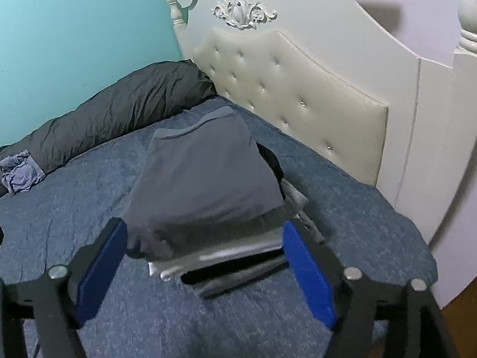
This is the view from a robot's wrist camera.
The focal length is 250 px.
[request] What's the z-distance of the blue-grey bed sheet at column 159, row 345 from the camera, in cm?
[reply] I'd estimate 36.5cm.
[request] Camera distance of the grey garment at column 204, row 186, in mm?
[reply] Depth: 337mm.
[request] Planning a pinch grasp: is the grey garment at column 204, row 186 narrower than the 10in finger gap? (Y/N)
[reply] Y
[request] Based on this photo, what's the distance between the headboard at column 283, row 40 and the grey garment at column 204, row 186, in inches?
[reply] It comes to 17.6in.
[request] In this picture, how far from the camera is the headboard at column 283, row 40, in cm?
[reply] I'd estimate 56.5cm.
